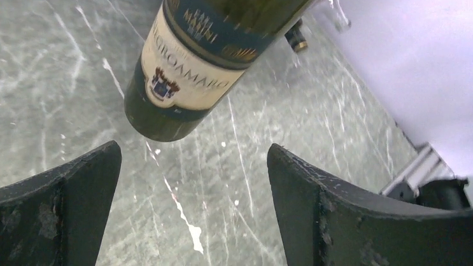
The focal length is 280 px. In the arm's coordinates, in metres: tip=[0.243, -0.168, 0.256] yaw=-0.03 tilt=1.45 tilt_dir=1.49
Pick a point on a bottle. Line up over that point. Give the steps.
Bottle: pixel (235, 2)
Spot straight below the gripper: (123, 223)
Offset right in the image ≈ -0.002 m
Offset up in the image ≈ 0.050 m
Image right, in the arm's axes = (cos(yaw), sin(yaw)) = (cos(-0.03), sin(-0.03)) = (1.000, -0.030)
Image up, in the arm's axes = (-sin(yaw), cos(yaw)) = (0.030, 1.000)
Move = offset right × image right + offset up × image up = -0.002 × (1.000, -0.030) + 0.050 × (0.030, 1.000) = (-0.001, 0.050) m
Target = tip + move = (0.243, -0.168) + (-0.001, 0.050) = (0.242, -0.118) m
Distance to move = √((-0.001)² + 0.050²) = 0.050 m
Lined up already (within 0.02 m)? 0.050 ≥ 0.02, so no
